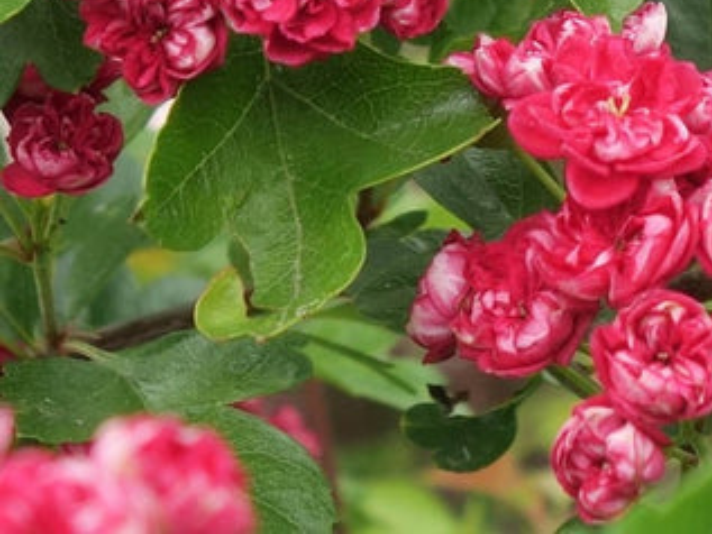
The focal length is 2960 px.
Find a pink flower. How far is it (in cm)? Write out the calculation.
Pixel: (612, 117)
Edge pixels: (508, 117), (686, 120)
Size in pixels = sqrt((686 - 508)^2 + (120 - 117)^2) = 178 px
Physical size: about 1.7 cm
Depth = focal length * physical size / size in pixels = 2960 * 1.7 / 178 = 28.3 cm
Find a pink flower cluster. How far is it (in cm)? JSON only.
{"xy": [679, 254], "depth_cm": 28.0}
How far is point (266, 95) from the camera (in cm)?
30.4
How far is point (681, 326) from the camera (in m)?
0.276
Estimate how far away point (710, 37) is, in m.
0.342
